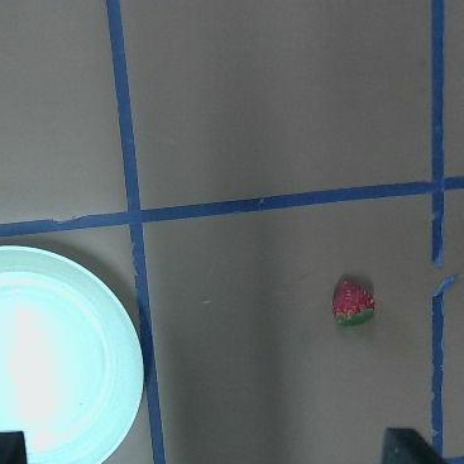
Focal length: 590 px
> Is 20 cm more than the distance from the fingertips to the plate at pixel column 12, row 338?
No
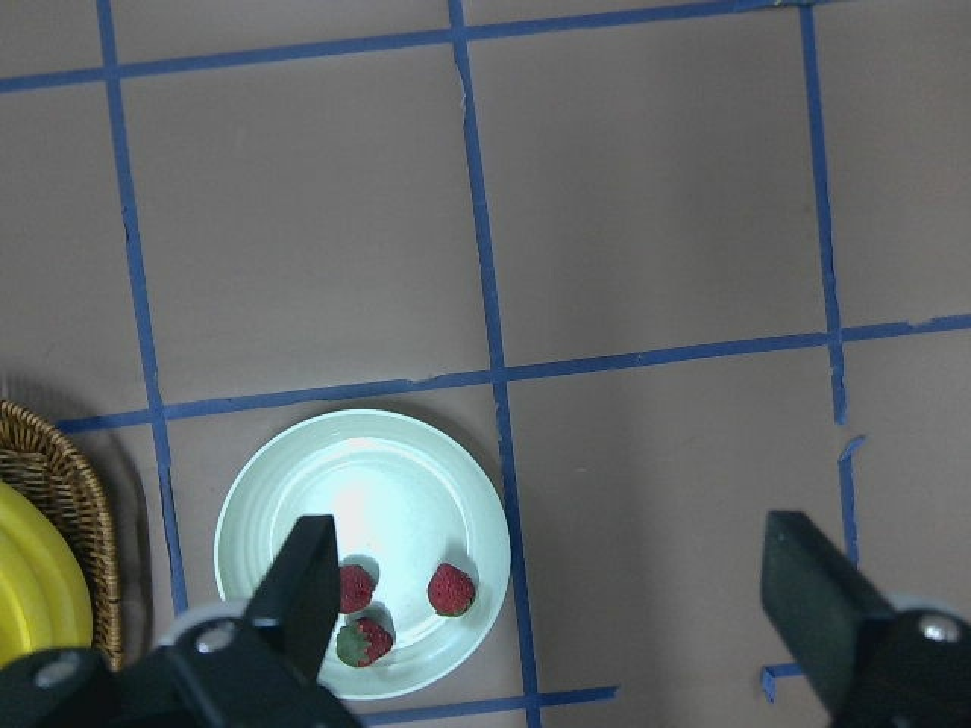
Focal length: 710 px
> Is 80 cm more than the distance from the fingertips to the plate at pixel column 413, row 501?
Yes
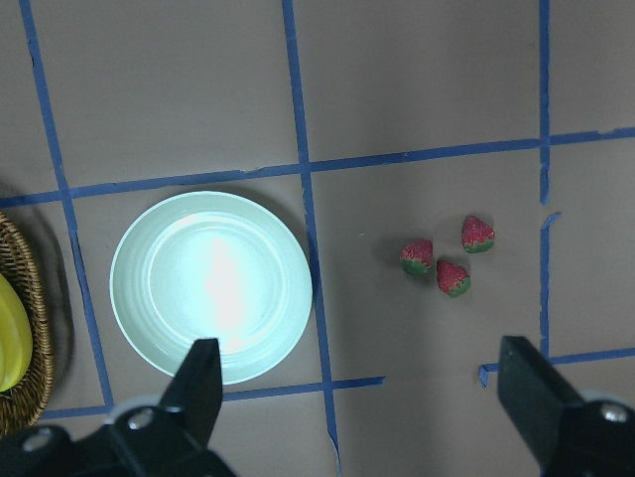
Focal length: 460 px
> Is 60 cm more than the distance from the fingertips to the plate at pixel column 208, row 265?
Yes
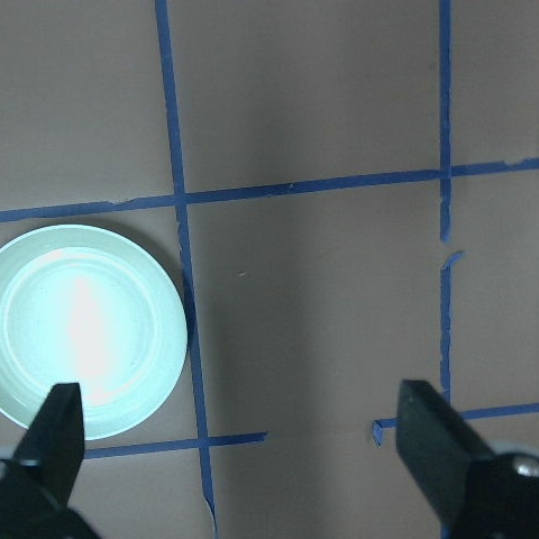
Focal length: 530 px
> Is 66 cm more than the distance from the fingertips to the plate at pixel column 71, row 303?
Yes
